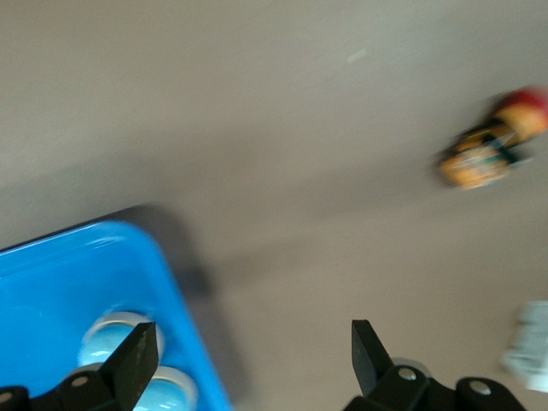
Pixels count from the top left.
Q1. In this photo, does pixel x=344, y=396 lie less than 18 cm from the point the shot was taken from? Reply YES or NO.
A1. NO

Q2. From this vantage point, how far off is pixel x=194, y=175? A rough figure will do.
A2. 26 cm

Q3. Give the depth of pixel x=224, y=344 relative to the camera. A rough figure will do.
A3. 31 cm

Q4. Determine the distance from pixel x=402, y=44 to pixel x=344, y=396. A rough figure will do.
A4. 33 cm

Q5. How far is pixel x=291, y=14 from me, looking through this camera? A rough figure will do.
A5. 23 cm

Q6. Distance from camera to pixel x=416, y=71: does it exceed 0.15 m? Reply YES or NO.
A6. YES

